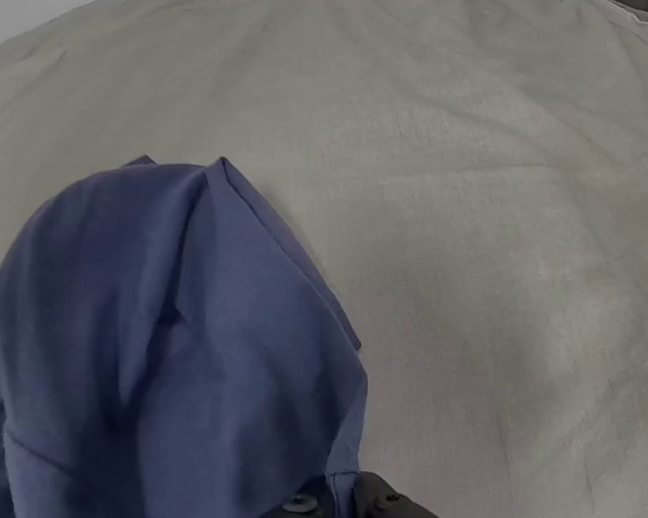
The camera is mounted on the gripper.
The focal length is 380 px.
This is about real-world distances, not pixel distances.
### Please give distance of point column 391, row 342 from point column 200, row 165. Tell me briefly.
approx 120 mm

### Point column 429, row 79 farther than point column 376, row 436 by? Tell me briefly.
About 106 mm.

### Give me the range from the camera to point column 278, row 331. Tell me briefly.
Approximately 133 mm.

